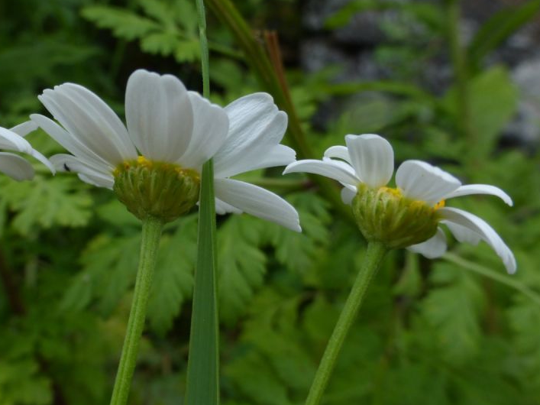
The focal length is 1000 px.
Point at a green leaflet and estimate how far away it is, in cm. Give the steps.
Location: (153, 27)
Endpoints: (83, 10), (196, 36)
Span in pixels = √((196 - 83)² + (36 - 10)²) = 116 px
Actual span ≈ 2.5 cm
Depth = focal length × actual span / span in pixels = 1000 × 2.5 / 116 = 21.6 cm
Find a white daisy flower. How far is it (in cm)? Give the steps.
Location: (169, 147)
Endpoints: (31, 117), (294, 159)
Span in pixels = √((294 - 31)² + (159 - 117)²) = 266 px
Actual span ≈ 3.5 cm
Depth = focal length × actual span / span in pixels = 1000 × 3.5 / 266 = 13.2 cm
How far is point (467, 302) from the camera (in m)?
0.209
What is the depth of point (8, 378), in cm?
21.4
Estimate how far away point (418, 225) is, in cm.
13.3
